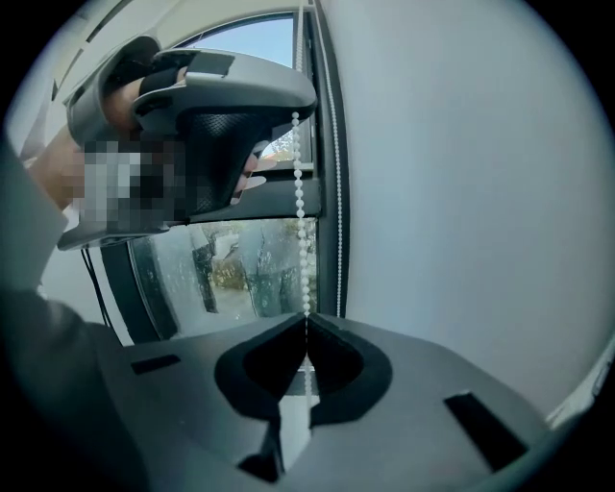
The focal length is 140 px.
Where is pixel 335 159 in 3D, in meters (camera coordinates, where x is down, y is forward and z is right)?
(-0.118, 0.187, 0.039)

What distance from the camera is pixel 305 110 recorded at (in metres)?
0.070

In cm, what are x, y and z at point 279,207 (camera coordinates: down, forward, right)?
(-6.5, 25.2, -5.2)

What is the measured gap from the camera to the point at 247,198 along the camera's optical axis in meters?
0.247

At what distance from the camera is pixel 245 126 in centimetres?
7.1

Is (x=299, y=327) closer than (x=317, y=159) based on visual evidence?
Yes

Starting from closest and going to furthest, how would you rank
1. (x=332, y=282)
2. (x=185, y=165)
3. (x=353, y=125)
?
(x=185, y=165) < (x=353, y=125) < (x=332, y=282)

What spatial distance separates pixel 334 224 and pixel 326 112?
0.172 m

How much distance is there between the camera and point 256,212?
0.254 metres

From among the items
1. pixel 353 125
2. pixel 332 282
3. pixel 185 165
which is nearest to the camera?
pixel 185 165

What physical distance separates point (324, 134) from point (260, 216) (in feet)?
0.568

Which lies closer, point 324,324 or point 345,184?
point 324,324

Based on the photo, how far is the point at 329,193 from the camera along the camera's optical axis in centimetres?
19.6

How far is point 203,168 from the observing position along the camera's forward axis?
0.074 metres

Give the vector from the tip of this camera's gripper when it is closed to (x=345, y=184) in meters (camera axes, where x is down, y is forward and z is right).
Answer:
(-0.136, 0.088, 0.060)

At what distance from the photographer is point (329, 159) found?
0.613 ft

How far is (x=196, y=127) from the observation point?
0.061 m

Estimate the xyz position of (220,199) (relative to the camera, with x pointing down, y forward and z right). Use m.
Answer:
(-0.029, 0.085, -0.057)

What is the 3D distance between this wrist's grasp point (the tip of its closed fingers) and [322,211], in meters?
0.170

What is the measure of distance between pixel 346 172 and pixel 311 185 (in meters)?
0.072

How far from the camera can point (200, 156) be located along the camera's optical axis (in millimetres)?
70

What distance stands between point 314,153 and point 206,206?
21.1cm

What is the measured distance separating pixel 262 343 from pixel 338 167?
21.2 cm

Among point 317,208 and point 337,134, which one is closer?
point 337,134

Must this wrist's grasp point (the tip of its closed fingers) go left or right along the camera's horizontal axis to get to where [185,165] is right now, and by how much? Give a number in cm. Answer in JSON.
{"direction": "left", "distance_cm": 7.0}

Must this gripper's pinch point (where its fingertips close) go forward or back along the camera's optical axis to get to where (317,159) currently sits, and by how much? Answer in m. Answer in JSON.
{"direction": "forward", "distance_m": 0.125}

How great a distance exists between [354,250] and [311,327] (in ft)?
0.428
